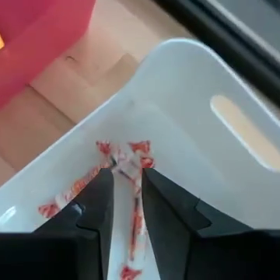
The red-and-white stick @ column 133, row 222 — how far ahead of the fingertips along the approach axis?

~5.1 cm.

to point at the red-and-white stick @ column 133, row 222 how must the gripper move in left right and up down

0.7 cm right; 6.2 cm down.

